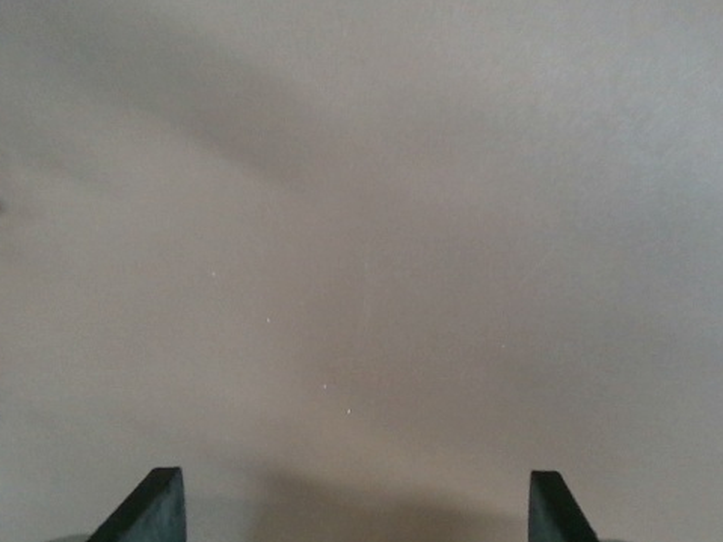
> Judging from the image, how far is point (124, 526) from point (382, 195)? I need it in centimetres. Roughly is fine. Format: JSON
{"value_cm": 23}
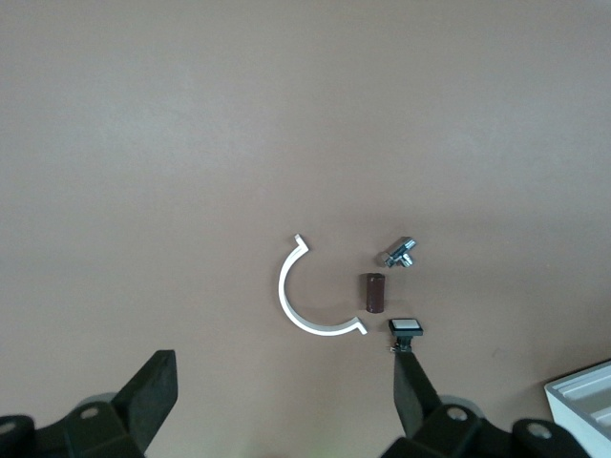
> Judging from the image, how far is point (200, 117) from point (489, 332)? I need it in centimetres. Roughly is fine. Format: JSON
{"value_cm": 61}
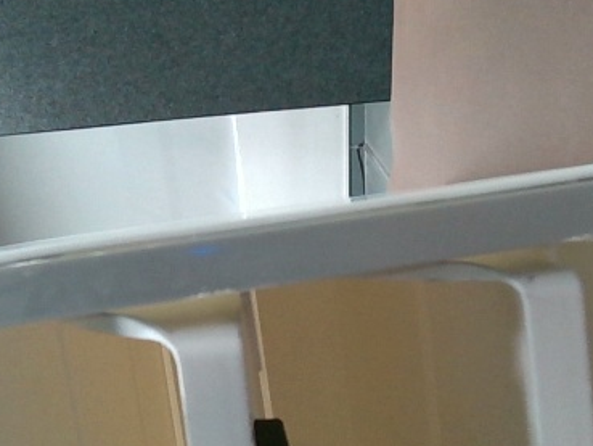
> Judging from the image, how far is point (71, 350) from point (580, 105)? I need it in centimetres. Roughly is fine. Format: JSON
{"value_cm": 23}
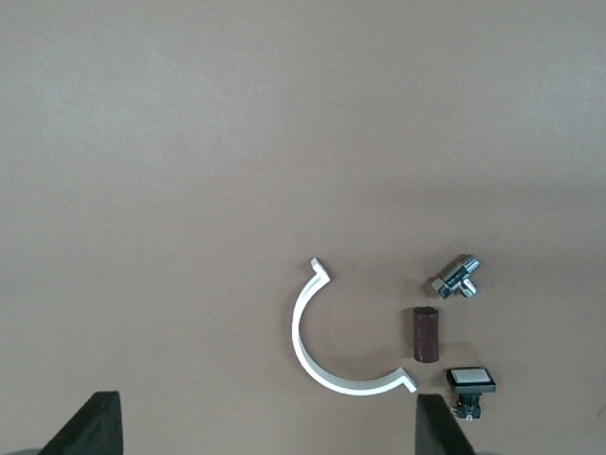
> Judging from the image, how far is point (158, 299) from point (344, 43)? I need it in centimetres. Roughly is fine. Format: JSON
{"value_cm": 37}
